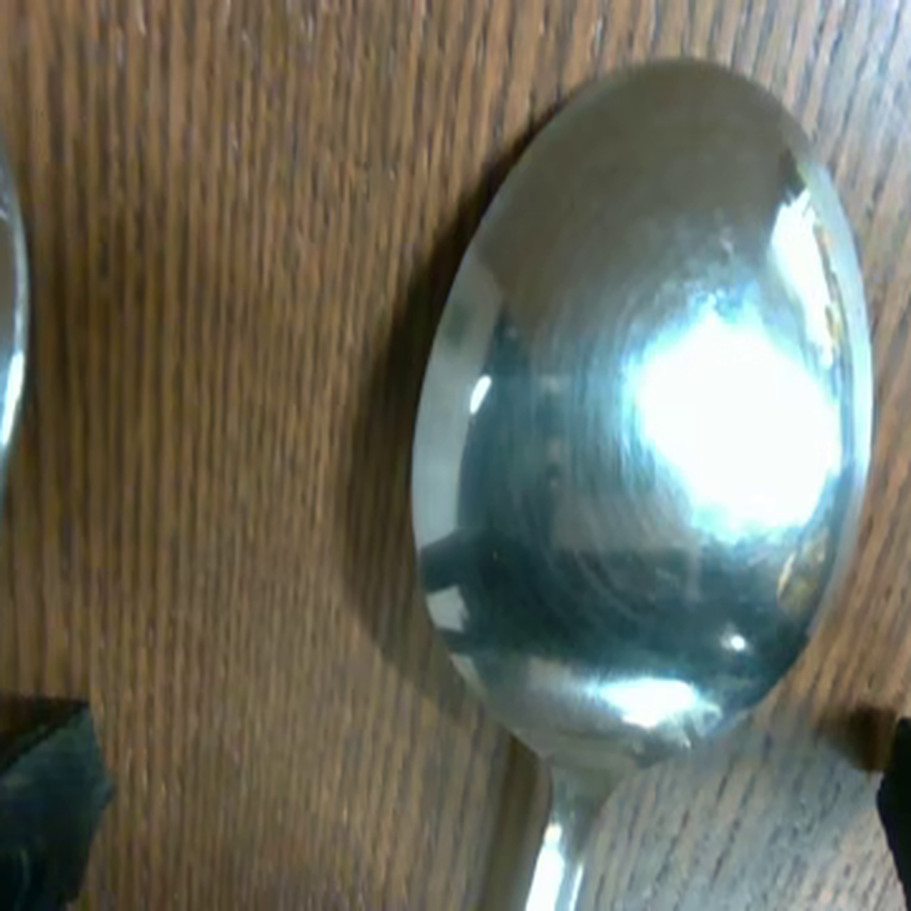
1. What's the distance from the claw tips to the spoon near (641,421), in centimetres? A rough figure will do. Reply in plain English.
The separation between the fingertips and the spoon near (641,421) measures 5 cm.
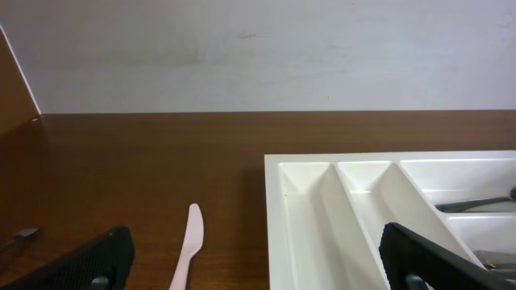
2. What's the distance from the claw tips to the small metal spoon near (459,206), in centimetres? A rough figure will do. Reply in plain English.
The separation between the fingertips and the small metal spoon near (459,206) measures 37 cm.
